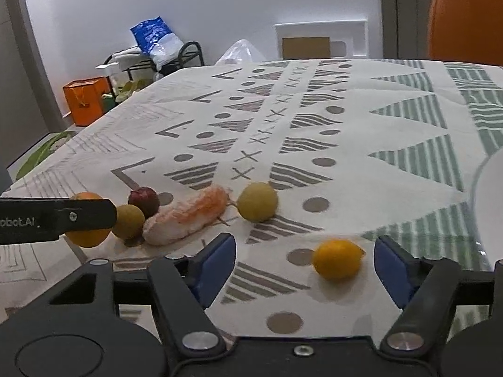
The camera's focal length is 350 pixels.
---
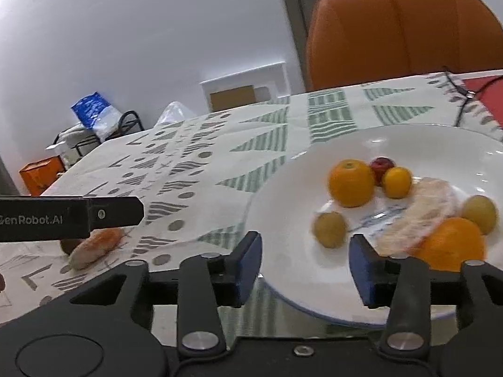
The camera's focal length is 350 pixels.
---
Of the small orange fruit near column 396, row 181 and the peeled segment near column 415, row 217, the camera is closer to the peeled segment.
